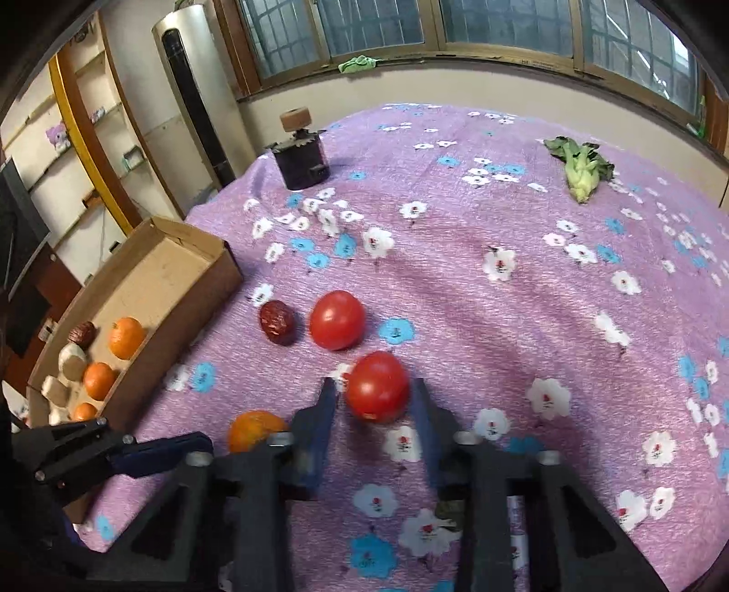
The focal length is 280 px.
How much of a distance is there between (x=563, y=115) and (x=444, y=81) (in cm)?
51.4

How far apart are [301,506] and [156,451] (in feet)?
0.253

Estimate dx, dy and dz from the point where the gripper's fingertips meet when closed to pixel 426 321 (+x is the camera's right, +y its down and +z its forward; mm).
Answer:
(30, -32, 27)

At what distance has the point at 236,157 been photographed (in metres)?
1.487

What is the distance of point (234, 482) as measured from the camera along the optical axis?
62mm

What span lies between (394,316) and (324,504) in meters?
0.108

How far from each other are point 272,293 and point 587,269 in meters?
0.230

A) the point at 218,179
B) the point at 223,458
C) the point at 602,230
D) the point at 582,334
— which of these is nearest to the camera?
the point at 223,458

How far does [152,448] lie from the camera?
0.094 meters

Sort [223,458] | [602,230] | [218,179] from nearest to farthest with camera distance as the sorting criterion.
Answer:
[223,458] < [602,230] < [218,179]

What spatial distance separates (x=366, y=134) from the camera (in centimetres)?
39.3

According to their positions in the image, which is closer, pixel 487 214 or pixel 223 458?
pixel 223 458

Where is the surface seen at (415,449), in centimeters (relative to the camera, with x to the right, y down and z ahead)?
(2.0, 6.2, 11.5)

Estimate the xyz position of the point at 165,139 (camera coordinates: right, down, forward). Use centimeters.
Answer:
(-141.7, -119.2, 123.9)

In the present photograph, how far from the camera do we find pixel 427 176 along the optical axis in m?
0.260

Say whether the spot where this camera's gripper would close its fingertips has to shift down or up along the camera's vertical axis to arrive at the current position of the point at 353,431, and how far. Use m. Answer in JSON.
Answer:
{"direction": "down", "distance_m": 0.020}

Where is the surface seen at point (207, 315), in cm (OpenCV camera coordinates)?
(-12.4, 0.1, 18.6)

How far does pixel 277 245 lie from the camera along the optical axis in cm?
21.9

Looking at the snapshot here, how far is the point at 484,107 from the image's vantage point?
0.860 metres

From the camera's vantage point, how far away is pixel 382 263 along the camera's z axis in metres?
0.182

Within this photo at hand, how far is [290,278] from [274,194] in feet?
0.490

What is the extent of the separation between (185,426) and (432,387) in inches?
5.97

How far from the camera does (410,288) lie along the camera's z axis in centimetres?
16.7

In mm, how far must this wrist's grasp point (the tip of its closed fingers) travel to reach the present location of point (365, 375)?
19

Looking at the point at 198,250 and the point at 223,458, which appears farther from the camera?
the point at 198,250

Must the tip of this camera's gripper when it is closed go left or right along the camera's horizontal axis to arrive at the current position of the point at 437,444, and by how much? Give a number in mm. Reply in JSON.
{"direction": "right", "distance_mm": 19}

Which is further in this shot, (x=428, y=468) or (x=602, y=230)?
(x=602, y=230)
